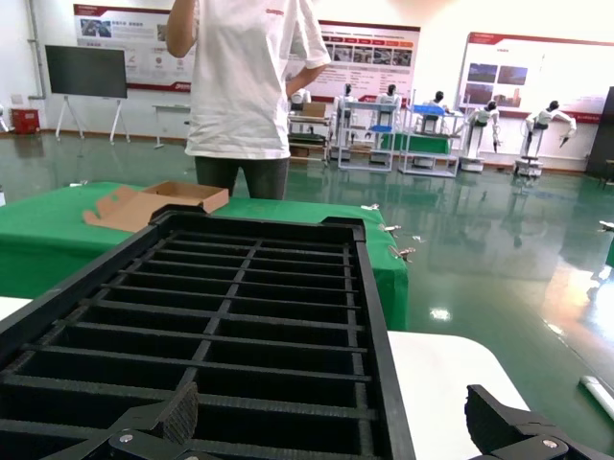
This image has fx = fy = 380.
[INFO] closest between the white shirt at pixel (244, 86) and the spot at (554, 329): The white shirt at pixel (244, 86)
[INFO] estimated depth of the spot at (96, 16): 6.72 metres
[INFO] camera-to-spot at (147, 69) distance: 7.01 metres
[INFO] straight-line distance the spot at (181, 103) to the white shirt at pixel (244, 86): 6.63 metres
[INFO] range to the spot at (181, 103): 7.20 metres
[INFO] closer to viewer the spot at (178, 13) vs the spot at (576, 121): The spot at (178, 13)
